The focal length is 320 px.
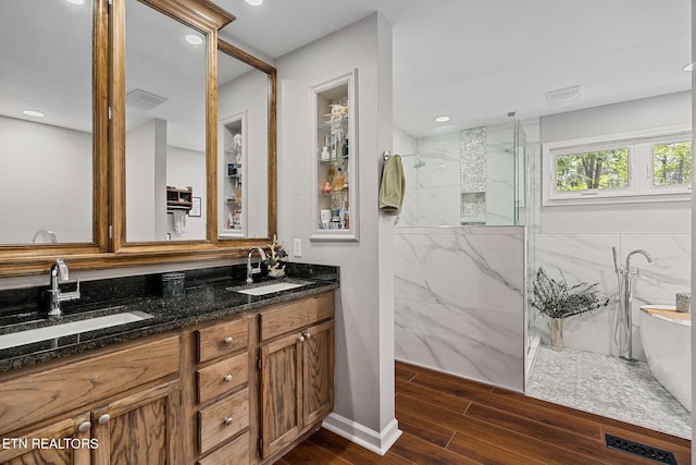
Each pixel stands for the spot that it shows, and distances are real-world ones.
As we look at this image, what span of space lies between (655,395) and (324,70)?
3.39m

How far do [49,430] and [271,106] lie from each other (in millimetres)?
2091

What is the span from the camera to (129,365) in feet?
3.58

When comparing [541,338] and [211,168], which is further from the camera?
[541,338]

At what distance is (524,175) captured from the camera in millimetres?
3062

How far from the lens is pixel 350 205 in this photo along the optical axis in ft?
6.43

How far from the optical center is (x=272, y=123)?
7.67 feet

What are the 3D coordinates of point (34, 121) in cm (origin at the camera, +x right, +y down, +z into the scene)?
(-133, -47, 134)

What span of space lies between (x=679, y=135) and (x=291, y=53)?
3.62 m

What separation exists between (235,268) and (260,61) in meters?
1.47

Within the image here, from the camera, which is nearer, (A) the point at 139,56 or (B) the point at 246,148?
(A) the point at 139,56

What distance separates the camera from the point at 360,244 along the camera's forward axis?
193 cm

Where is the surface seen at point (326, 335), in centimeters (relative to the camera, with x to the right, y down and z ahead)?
(-13, 65, 199)

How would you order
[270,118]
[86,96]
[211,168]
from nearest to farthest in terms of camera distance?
[86,96]
[211,168]
[270,118]

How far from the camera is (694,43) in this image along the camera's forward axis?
1.49 metres

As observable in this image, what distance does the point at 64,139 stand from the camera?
1410mm

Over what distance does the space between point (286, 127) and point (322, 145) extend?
13.5 inches

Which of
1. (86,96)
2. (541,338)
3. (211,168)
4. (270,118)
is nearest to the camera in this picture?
(86,96)

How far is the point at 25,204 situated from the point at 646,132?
468 cm

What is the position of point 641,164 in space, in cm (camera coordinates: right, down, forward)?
(290, -67, 314)

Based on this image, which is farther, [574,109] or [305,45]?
[574,109]

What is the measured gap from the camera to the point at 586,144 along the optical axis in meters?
3.36

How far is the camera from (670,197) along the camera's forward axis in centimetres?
298
